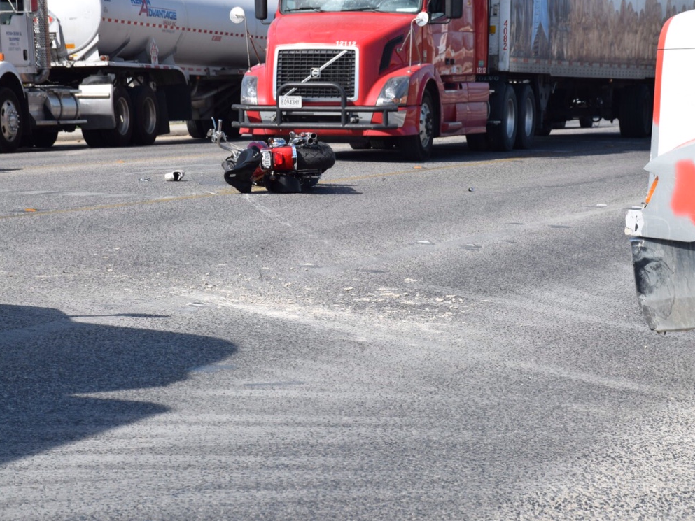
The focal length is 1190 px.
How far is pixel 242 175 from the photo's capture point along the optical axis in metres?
12.6

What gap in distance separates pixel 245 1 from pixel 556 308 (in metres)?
23.5

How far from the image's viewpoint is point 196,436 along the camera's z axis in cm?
423

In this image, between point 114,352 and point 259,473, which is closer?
point 259,473

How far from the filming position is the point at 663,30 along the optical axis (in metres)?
5.04

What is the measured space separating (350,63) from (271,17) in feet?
44.4

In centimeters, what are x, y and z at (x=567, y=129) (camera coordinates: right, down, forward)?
(667, -399, 3597)

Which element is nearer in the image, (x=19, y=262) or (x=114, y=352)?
(x=114, y=352)

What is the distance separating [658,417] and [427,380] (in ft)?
3.35

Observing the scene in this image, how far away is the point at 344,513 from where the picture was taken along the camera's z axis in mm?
3491

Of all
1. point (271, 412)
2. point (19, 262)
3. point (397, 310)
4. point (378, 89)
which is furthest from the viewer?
point (378, 89)

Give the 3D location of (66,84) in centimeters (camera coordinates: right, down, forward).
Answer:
(-575, -359, 2439)

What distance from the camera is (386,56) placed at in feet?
58.4

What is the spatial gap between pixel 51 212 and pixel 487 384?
689 centimetres

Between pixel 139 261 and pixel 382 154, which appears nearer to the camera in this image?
pixel 139 261

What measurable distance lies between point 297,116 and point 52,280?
10.8m

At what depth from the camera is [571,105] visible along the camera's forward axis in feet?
89.0

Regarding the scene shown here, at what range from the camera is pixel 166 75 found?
2650cm

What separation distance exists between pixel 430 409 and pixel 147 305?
8.50 ft

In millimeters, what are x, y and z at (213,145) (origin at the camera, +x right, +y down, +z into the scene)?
(-2746, -2361, 24347)

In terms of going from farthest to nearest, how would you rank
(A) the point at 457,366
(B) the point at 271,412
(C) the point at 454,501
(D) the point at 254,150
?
1. (D) the point at 254,150
2. (A) the point at 457,366
3. (B) the point at 271,412
4. (C) the point at 454,501

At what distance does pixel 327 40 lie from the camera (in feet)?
58.2

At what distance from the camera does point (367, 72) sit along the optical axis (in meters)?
17.6
